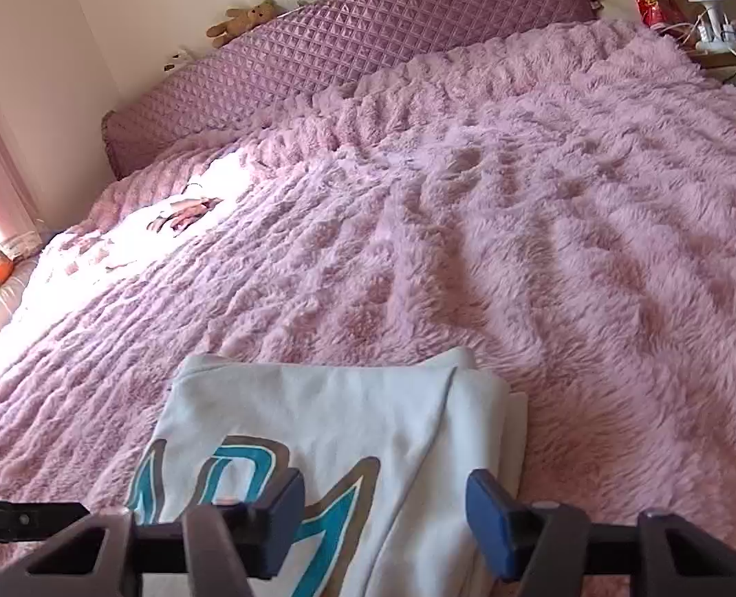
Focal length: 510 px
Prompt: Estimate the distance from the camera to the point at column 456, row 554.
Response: From where the picture was taken, the point at column 456, row 554 is about 18.3 cm away.

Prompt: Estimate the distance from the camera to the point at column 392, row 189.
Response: From where the picture was taken, the point at column 392, row 189 is about 72.4 cm away.

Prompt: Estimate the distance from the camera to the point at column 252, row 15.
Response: From where the picture was taken, the point at column 252, row 15 is about 188.4 cm away.

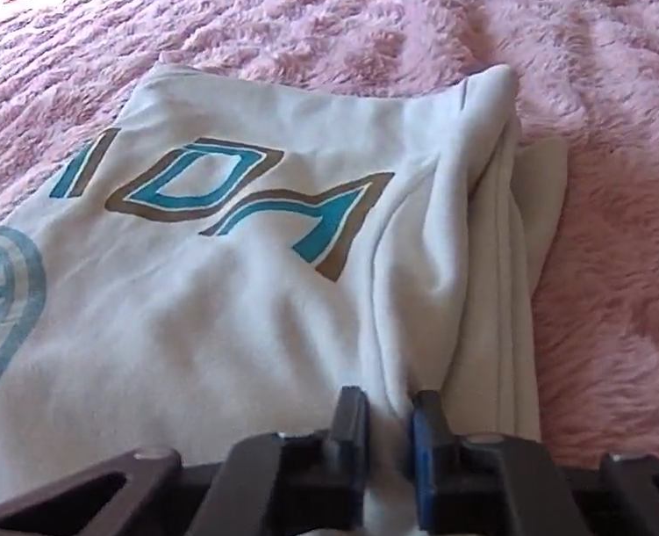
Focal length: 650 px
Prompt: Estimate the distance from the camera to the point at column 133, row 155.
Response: From where the picture was taken, the point at column 133, row 155 is about 28.8 cm away.

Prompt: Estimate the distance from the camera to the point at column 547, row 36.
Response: From where the picture was taken, the point at column 547, row 36 is about 44.6 cm away.

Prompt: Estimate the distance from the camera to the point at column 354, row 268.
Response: From where the picture was taken, the point at column 354, row 268 is about 18.9 cm away.

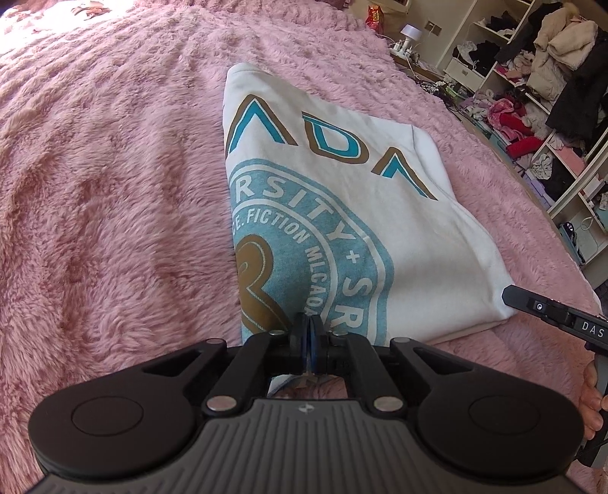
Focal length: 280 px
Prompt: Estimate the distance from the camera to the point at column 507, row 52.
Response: From where the picture was taken, the point at column 507, row 52 is about 137.3 cm away.

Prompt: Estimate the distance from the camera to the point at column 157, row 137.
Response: From where the picture was taken, the point at column 157, row 137 is about 21.9 cm away.

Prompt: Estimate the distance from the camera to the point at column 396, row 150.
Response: From where the picture was taken, the point at column 396, row 150 is about 29.9 cm away.

